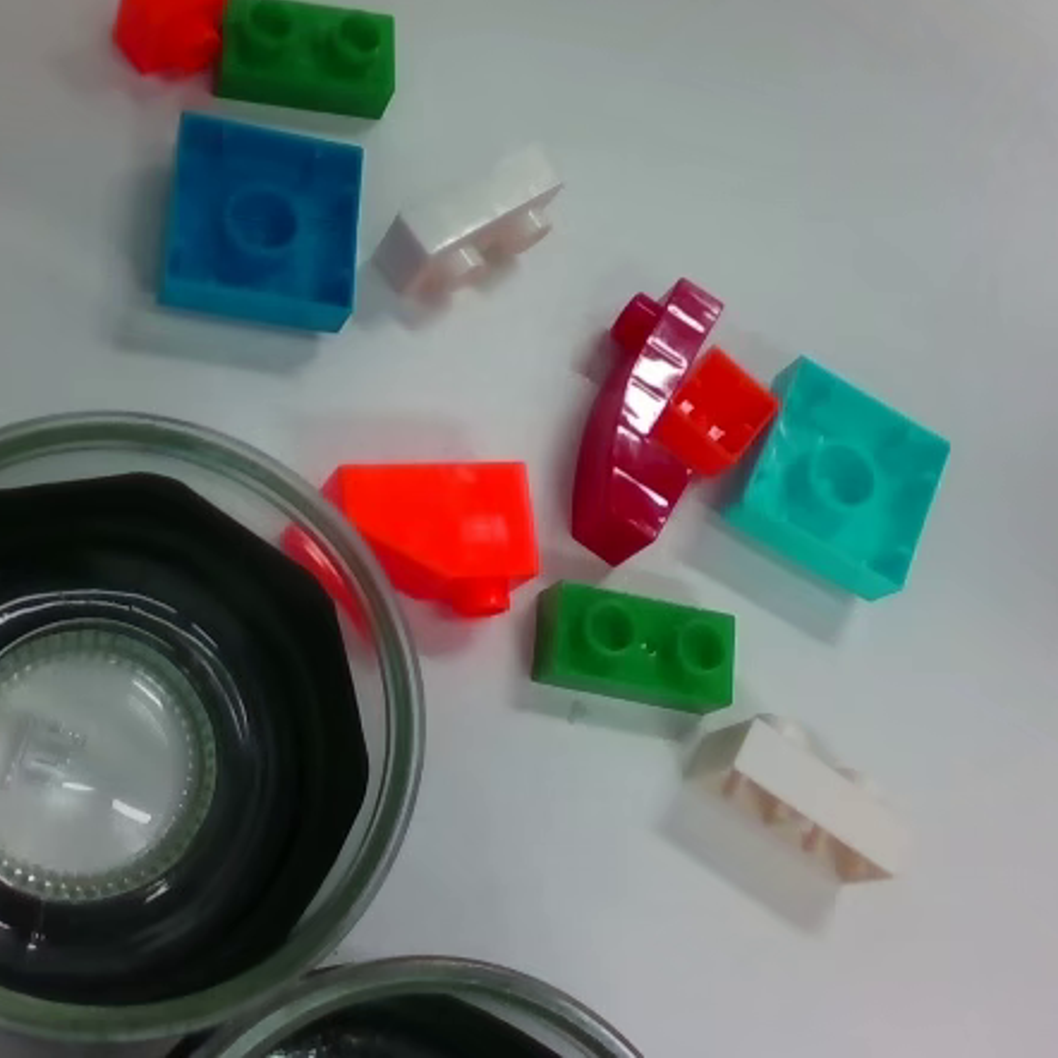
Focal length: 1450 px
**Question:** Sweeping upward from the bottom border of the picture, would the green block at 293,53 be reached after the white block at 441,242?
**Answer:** Yes.

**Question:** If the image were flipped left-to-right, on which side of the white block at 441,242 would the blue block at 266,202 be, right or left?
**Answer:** Right.

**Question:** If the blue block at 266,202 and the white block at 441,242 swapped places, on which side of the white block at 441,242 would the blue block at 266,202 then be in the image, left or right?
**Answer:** Right.

